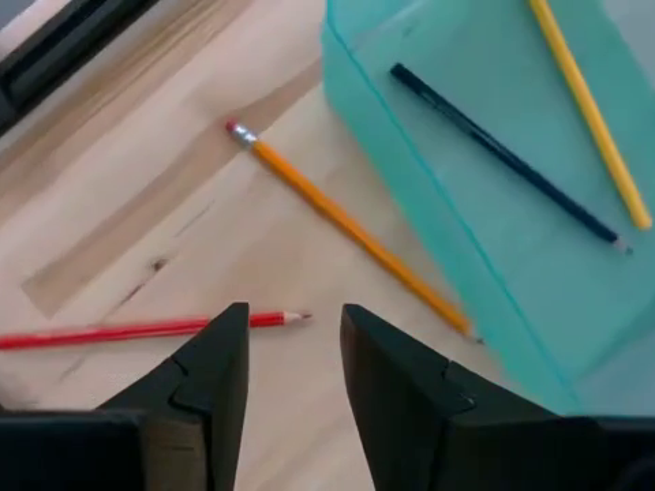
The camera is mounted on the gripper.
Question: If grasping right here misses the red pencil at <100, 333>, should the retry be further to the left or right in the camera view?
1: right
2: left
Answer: 2

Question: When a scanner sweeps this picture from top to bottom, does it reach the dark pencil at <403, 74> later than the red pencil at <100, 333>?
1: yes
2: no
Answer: 2

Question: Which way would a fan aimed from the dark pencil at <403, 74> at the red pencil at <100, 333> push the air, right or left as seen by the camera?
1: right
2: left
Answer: 2

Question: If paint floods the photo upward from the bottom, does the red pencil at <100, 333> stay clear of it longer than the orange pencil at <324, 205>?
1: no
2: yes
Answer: 1

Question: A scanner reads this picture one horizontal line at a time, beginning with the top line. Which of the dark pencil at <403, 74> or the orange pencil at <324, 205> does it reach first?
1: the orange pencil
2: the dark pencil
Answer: 2

